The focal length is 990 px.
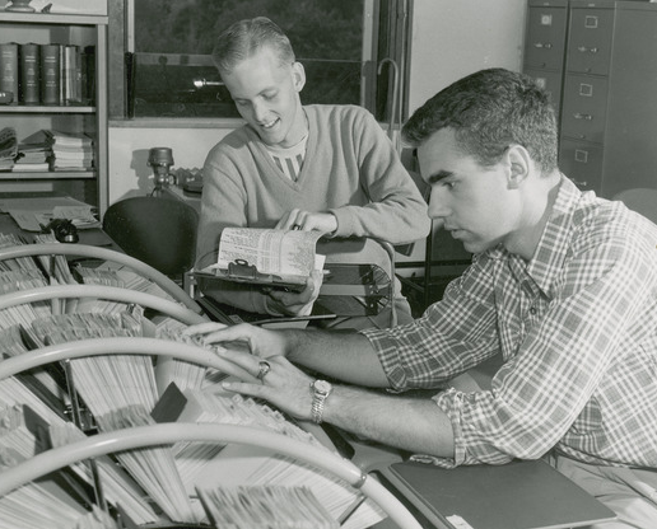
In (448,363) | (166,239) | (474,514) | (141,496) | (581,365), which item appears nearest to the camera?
(141,496)

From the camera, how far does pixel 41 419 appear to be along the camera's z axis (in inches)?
42.1

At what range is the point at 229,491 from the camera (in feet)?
2.96

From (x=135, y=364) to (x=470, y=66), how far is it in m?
4.61

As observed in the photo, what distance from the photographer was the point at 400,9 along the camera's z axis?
5.37 m

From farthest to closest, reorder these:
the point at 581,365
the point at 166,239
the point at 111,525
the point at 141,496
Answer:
the point at 166,239
the point at 581,365
the point at 141,496
the point at 111,525

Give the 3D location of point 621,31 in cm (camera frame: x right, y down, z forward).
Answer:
(140, -112, 470)

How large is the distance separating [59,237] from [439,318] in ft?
5.20

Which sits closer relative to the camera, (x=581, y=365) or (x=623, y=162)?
(x=581, y=365)

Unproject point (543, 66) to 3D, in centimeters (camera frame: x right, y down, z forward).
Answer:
(116, -107, 534)

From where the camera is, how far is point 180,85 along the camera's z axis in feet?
17.3

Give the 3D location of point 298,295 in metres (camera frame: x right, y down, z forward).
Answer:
(-0.07, 0.07, 2.31)

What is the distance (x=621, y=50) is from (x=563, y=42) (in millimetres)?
464

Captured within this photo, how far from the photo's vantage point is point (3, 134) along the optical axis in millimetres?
4796

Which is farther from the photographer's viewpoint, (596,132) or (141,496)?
(596,132)

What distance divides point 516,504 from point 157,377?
509mm

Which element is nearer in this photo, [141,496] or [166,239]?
[141,496]

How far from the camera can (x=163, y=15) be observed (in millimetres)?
5242

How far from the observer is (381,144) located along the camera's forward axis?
3036mm

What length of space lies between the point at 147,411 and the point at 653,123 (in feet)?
13.8

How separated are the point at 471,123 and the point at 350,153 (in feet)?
4.49

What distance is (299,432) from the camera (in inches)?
44.6

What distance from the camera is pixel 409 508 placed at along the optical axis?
1.28 metres
